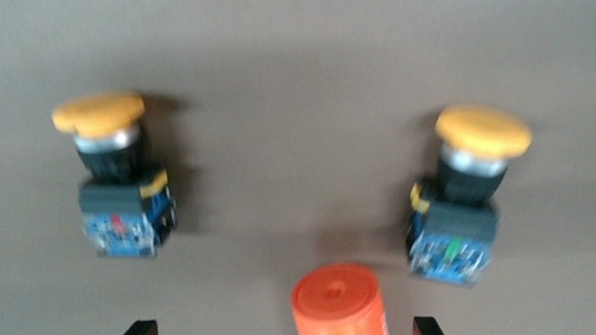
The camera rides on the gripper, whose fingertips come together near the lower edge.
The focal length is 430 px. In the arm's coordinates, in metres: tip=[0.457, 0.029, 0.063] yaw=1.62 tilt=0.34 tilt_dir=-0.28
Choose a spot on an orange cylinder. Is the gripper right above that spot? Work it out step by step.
Orange cylinder: pixel (337, 304)
Where the gripper would land: (311, 227)
Error right in the picture ≈ 0.017 m
Error up in the picture ≈ -0.024 m
Picture right, in the arm's axes = (cos(yaw), sin(yaw)) = (cos(1.62), sin(1.62)) = (-0.049, 0.999)
Picture up, in the arm's axes = (-sin(yaw), cos(yaw)) = (-0.999, -0.049)
Move = error right · picture right + error up · picture up = 0.017 · (-0.049, 0.999) + (-0.024) · (-0.999, -0.049) = (0.023, 0.018) m
Goal = tip + move = (0.457, 0.029) + (0.023, 0.018) = (0.480, 0.047) m
Distance to move = √(0.023² + 0.018²) = 0.029 m
Lined up (within 0.02 m)? 0.029 ≥ 0.02, so no
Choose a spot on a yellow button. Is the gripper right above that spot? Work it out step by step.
Yellow button: pixel (491, 133)
Where the gripper would land: (311, 227)
Error right in the picture ≈ 0.078 m
Error up in the picture ≈ 0.064 m
Picture right, in the arm's axes = (cos(yaw), sin(yaw)) = (cos(1.62), sin(1.62)) = (-0.049, 0.999)
Picture up, in the arm's axes = (-sin(yaw), cos(yaw)) = (-0.999, -0.049)
Move = error right · picture right + error up · picture up = 0.078 · (-0.049, 0.999) + 0.064 · (-0.999, -0.049) = (-0.068, 0.075) m
Goal = tip + move = (0.457, 0.029) + (-0.068, 0.075) = (0.389, 0.104) m
Distance to move = √((-0.068)² + 0.075²) = 0.101 m
Lined up (within 0.02 m)? 0.101 ≥ 0.02, so no
